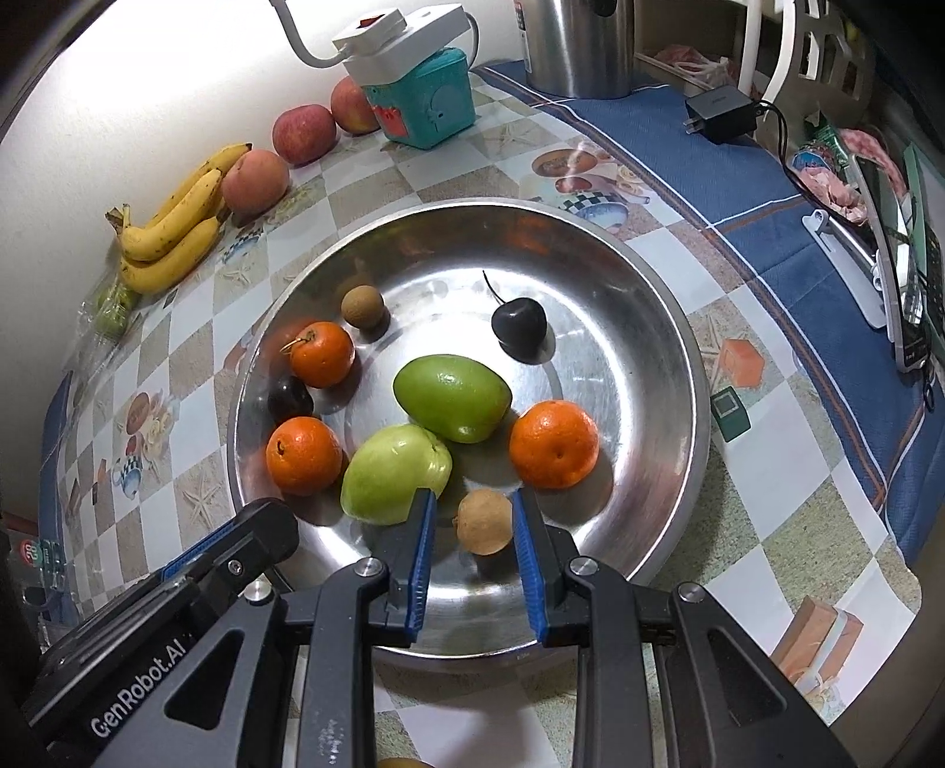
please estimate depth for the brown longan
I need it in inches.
7.5
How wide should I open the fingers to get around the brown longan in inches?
1.0
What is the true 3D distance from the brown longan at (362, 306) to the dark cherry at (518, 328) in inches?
3.4
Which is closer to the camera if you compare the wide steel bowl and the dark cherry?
wide steel bowl
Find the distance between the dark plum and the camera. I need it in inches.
6.8
